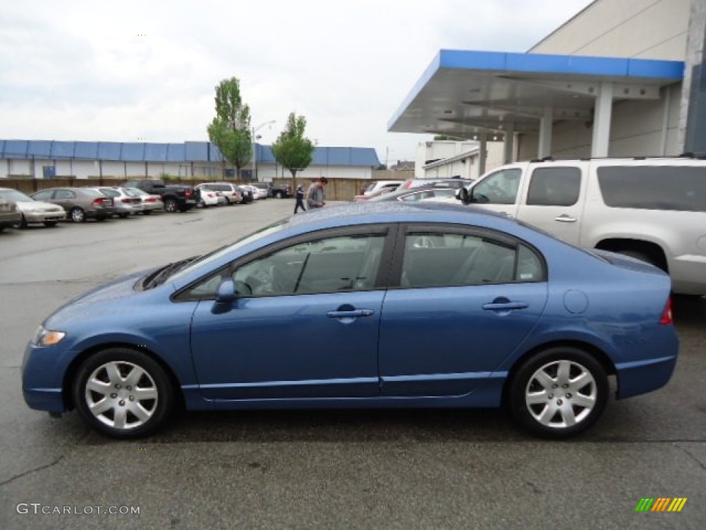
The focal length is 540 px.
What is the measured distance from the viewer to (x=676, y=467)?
318 cm

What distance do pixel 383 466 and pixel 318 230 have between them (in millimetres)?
1551

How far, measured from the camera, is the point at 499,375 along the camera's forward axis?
3.47 metres

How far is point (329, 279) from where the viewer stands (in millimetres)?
3551

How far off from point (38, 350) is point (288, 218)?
6.56 ft

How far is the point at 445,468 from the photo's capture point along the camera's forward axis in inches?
125

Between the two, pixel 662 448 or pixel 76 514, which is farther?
pixel 662 448

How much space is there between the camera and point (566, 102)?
19.8 meters

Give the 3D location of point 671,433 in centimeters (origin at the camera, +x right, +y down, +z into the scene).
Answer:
(213, 113, 360)

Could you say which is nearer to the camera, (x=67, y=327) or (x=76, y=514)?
(x=76, y=514)

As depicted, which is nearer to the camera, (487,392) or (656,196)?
(487,392)

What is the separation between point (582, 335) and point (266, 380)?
2034mm

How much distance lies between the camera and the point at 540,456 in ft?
10.9

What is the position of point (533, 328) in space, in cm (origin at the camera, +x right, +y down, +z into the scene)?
(114, 40, 338)

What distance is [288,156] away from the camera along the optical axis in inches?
2542

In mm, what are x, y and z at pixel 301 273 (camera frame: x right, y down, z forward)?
(-343, 58, 3582)

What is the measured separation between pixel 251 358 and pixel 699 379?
3.79 m

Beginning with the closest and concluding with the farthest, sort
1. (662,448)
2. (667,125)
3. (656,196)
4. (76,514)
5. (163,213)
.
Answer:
(76,514)
(662,448)
(656,196)
(667,125)
(163,213)

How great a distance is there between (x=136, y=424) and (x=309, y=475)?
4.09 ft

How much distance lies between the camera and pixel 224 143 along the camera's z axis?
60.7m

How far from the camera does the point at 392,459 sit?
10.8ft

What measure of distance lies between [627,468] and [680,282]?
348 cm

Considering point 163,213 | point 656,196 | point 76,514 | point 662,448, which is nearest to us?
point 76,514
